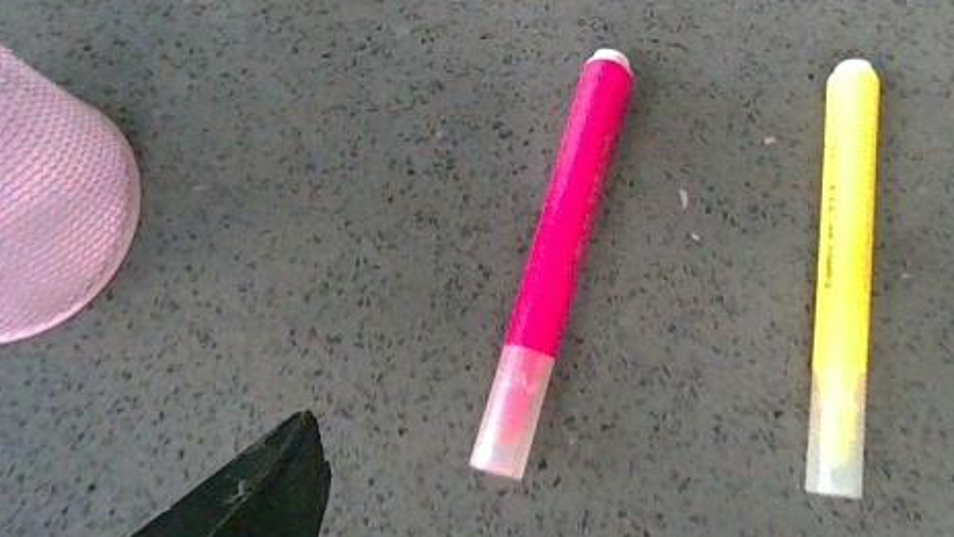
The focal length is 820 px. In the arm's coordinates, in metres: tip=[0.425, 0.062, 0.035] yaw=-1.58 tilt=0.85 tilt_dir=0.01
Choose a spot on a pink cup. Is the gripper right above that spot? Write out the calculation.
Pink cup: at (27, 173)
Where the gripper would land: (612, 492)
Offset right in the image ≈ -0.145 m
Offset up in the image ≈ 0.071 m
Image right, in the arm's axes = (cos(yaw), sin(yaw)) = (cos(-1.58), sin(-1.58)) = (-0.009, -1.000)
Image up, in the arm's axes = (-sin(yaw), cos(yaw)) = (1.000, -0.009)
Move = offset right × image right + offset up × image up = -0.145 × (-0.009, -1.000) + 0.071 × (1.000, -0.009) = (0.072, 0.144) m
Goal = tip + move = (0.425, 0.062) + (0.072, 0.144) = (0.497, 0.206) m
Length of the move = √(0.072² + 0.144²) = 0.161 m
Lined up (within 0.02 m)? 0.161 ≥ 0.02, so no
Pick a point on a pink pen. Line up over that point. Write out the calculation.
Pink pen: at (603, 93)
Where the gripper would land: (612, 492)
Offset right in the image ≈ -0.003 m
Offset up in the image ≈ 0.116 m
Image right, in the arm's axes = (cos(yaw), sin(yaw)) = (cos(-1.58), sin(-1.58)) = (-0.009, -1.000)
Image up, in the arm's axes = (-sin(yaw), cos(yaw)) = (1.000, -0.009)
Move = offset right × image right + offset up × image up = -0.003 × (-0.009, -1.000) + 0.116 × (1.000, -0.009) = (0.116, 0.002) m
Goal = tip + move = (0.425, 0.062) + (0.116, 0.002) = (0.541, 0.064) m
Length of the move = √(0.116² + 0.002²) = 0.116 m
Lined up before moving (within 0.02 m)? 0.116 ≥ 0.02, so no
